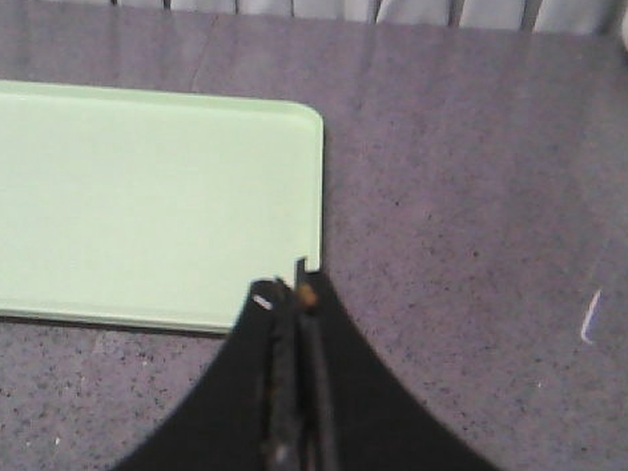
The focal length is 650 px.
- the tray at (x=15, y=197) approach-axis distance ahead of gripper: 33.2 cm
- the tray left-right relation to gripper: Left
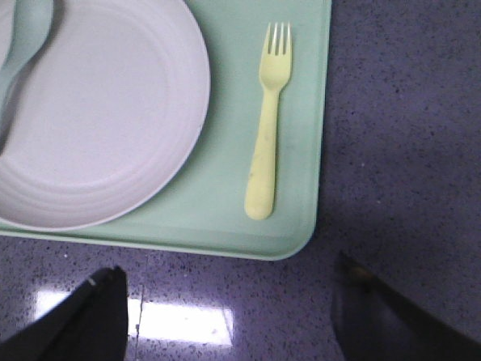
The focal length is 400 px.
- the fork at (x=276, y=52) approach-axis distance ahead of gripper: 24.9 cm
- the green spoon left-right relation to gripper: Left
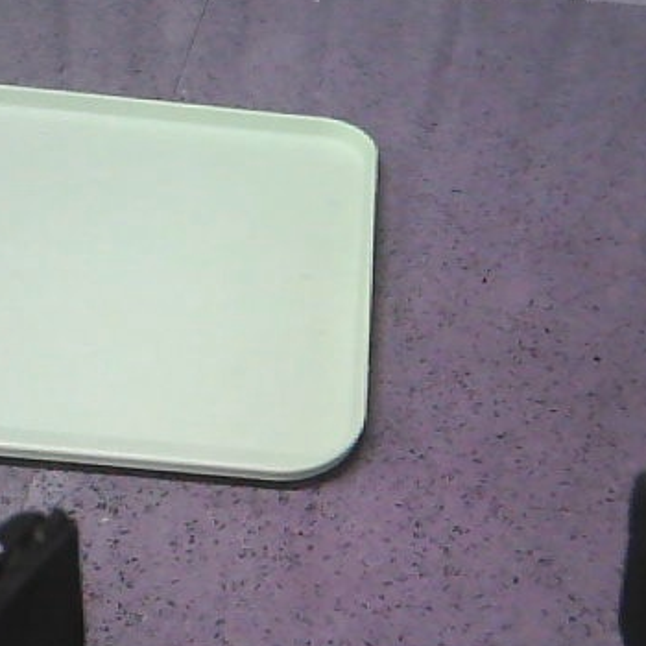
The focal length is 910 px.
- the tray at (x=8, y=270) approach-axis distance ahead of gripper: 31.5 cm
- the tray left-right relation to gripper: Left
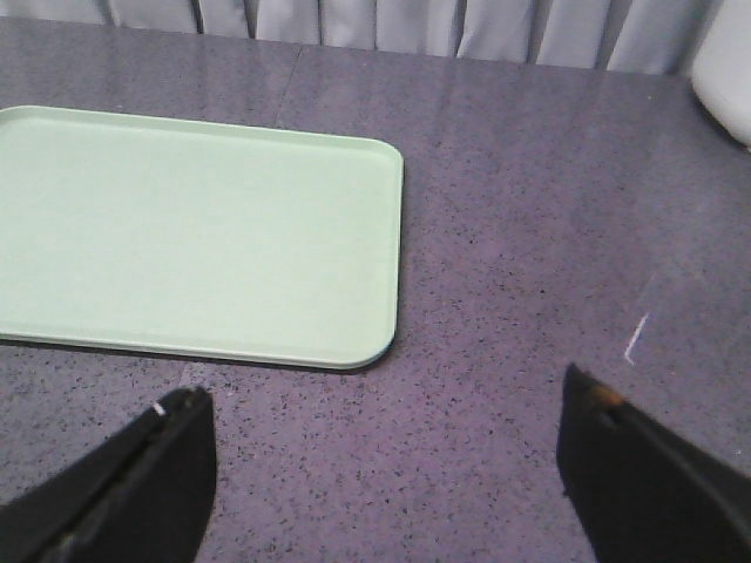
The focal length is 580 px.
- the tray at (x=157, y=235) approach-axis distance ahead of gripper: 31.5 cm
- the tray left-right relation to gripper: Left
